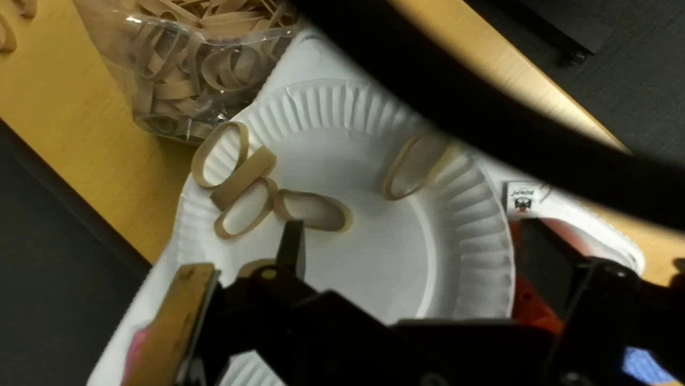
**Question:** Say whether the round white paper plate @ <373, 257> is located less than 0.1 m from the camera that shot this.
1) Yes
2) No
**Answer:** 2

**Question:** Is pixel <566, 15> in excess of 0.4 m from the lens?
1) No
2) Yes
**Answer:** 2

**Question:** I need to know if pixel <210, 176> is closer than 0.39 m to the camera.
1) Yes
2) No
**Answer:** 1

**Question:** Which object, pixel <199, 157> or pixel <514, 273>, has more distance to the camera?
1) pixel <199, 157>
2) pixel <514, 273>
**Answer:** 1

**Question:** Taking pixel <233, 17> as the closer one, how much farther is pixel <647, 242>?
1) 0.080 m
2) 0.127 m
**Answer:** 1

